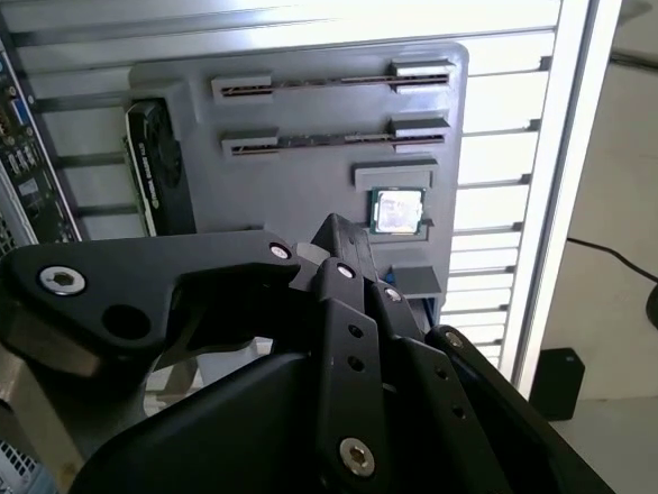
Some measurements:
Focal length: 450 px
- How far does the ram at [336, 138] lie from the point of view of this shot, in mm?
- 299 mm
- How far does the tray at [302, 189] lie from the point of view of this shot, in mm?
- 317 mm
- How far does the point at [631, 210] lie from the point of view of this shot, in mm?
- 1185 mm
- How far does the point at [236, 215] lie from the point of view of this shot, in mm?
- 326 mm
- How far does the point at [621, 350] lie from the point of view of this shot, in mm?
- 1413 mm
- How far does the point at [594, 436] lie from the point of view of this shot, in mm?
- 1428 mm
